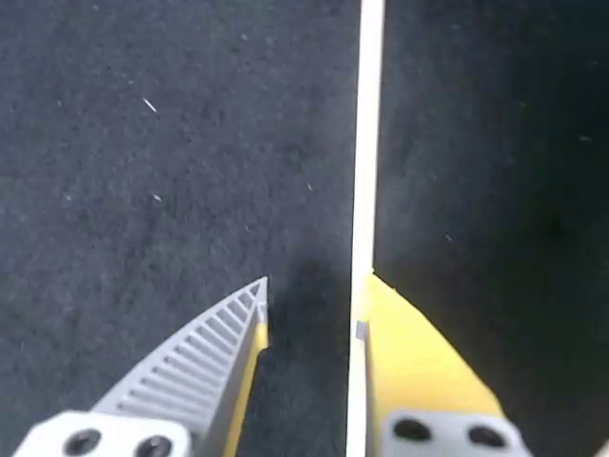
the point at [559, 360] further from lens than the point at [166, 350]
Reply YES or NO.

YES

Distance of the point at [538, 30] relative to the lone chopstick at [366, 143] in cm?

5.7 cm

What depth would a depth sensor at the camera report for the lone chopstick at [366, 143] in cm?

12.8 cm

what depth is the point at [373, 219] at
Use cm.

13.0 cm

Quick one: depth of the point at [306, 431] in cm?

13.5 cm

What distance is the point at [538, 30] from the camera at in cm?

12.3 cm

I want to know how far the point at [402, 221] is from the camera. Use cm.

12.9 cm

